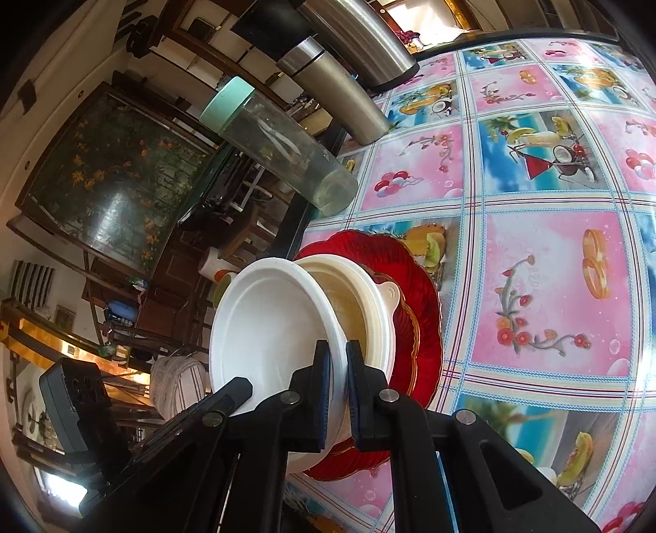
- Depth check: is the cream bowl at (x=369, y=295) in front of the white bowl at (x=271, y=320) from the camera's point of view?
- yes
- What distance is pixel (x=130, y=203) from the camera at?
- approximately 203.0 centimetres
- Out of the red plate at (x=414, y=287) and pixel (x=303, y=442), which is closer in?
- pixel (x=303, y=442)
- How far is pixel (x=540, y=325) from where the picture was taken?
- approximately 12.5 centimetres
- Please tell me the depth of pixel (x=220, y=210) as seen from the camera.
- approximately 147.6 centimetres
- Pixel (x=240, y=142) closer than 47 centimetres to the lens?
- yes
